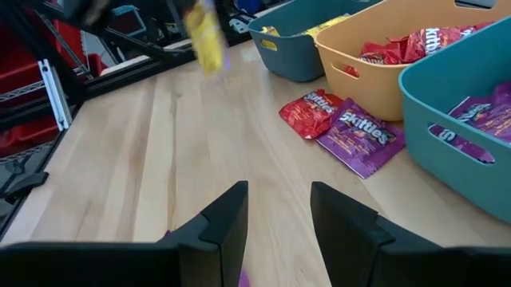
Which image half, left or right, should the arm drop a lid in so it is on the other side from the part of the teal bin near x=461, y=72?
left
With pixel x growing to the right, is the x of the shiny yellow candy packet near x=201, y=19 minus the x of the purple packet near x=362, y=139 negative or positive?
negative
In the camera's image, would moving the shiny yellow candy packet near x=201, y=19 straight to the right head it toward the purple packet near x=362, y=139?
yes
